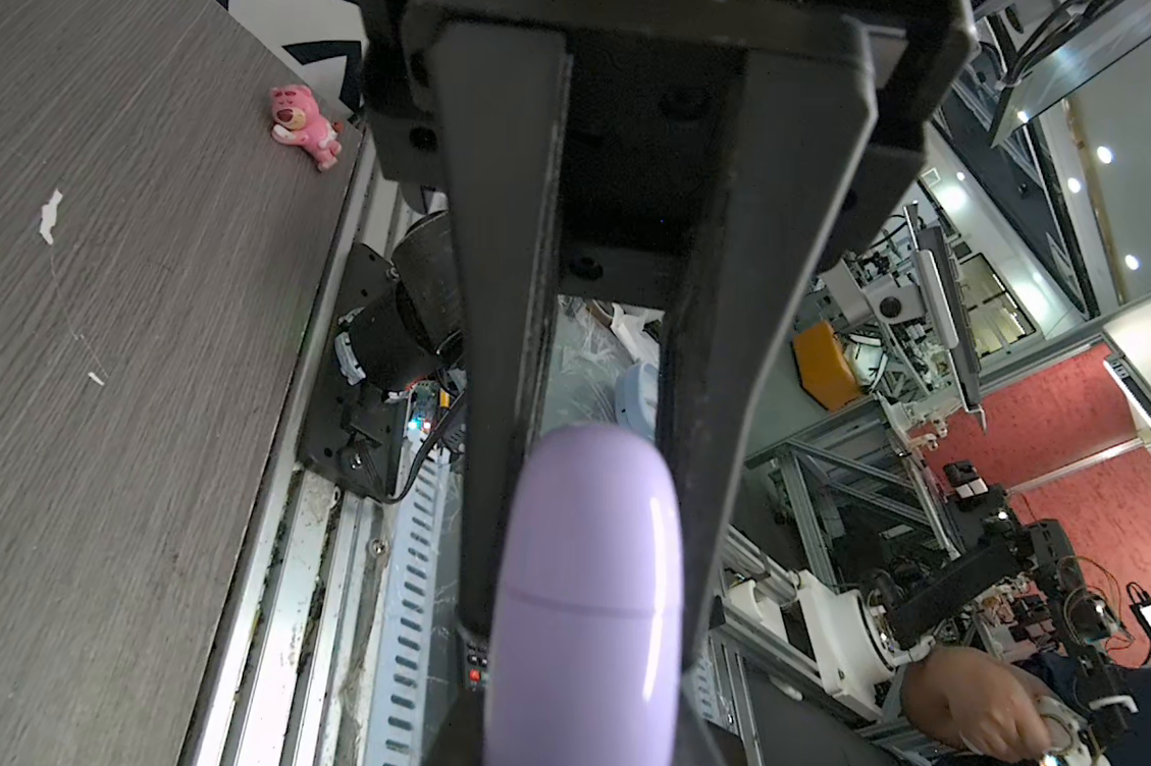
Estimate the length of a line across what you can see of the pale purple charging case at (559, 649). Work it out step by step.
Real span ≈ 1.9 cm
Edges: (491, 644), (679, 658)
Apparent span = √((679 − 491)² + (658 − 644)²) = 189 px
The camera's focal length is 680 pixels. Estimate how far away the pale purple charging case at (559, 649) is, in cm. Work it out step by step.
Depth = focal length × real span / apparent span = 680 × 1.9 / 189 = 6.8 cm
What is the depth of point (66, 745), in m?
0.267
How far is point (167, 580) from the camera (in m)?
0.324
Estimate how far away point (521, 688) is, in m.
0.065
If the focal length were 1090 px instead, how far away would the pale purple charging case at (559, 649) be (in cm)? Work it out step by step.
Depth = focal length × real span / apparent span = 1090 × 1.9 / 189 = 11.0 cm
